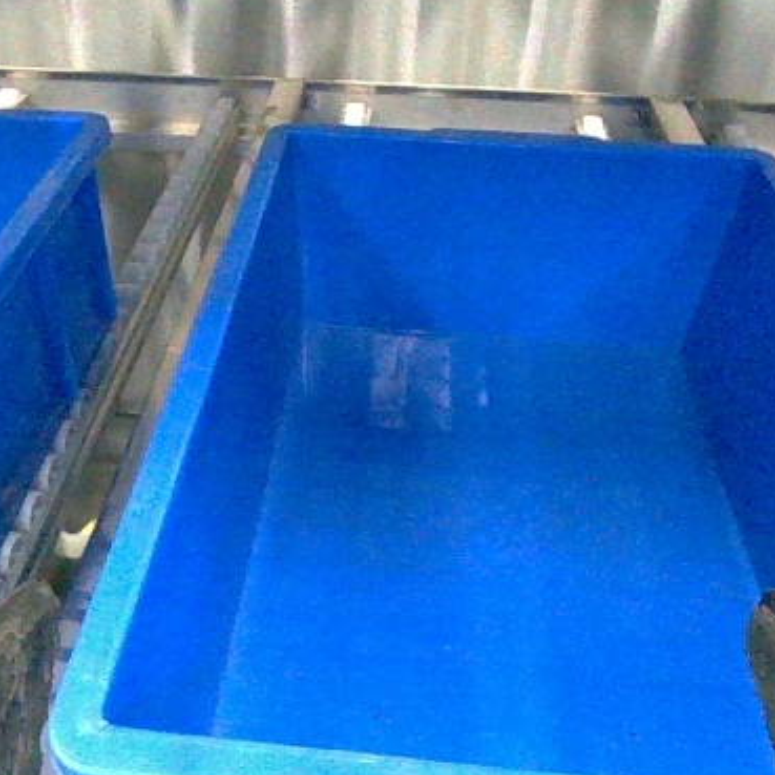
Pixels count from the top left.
Input: What lateral offset do the fingertips have to make up to be aligned with the empty large blue bin at (169, 542) (mm)? A rough figure will do. Write numbers in words.
Output: Left: seventy millimetres
Input: What advance is still needed to bring the fingertips level with the empty large blue bin at (169, 542) (mm)? A rough figure will do. Write numbers in words.
Output: One hundred ninety-eight millimetres
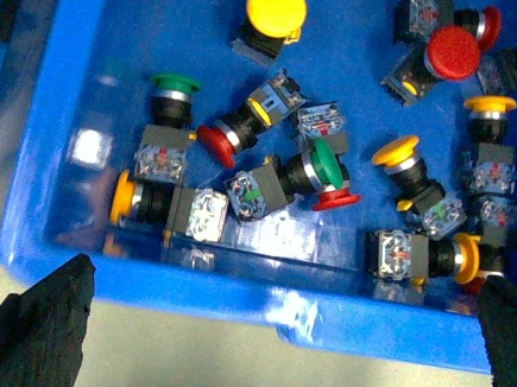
Input: What lateral offset do the fingertips have to make up to be aligned with the red cap at (454, 55) (mm)? A rough figure will do. Write numbers in words.
Output: Right: one hundred thirty-five millimetres
Input: What advance is still needed to bring the fingertips level with the yellow cap at (277, 7) (mm)? A rough figure will do. Write numbers in words.
Output: Two hundred forty-five millimetres
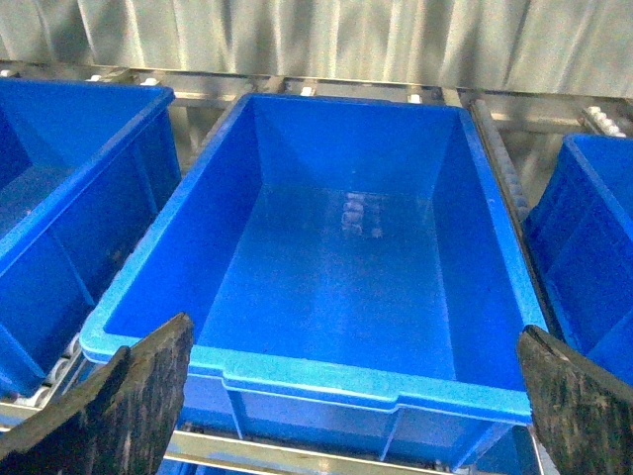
Input: What lateral offset do the fingertips have to make up to be aligned with the empty deep blue bin at (298, 371) (mm)? A rough figure will do. Write numbers in words.
Output: Left: twenty-one millimetres
Input: What advance is still needed to bring the fingertips level with the empty deep blue bin at (298, 371) (mm)? A rough figure will do. Write numbers in words.
Output: One hundred ten millimetres
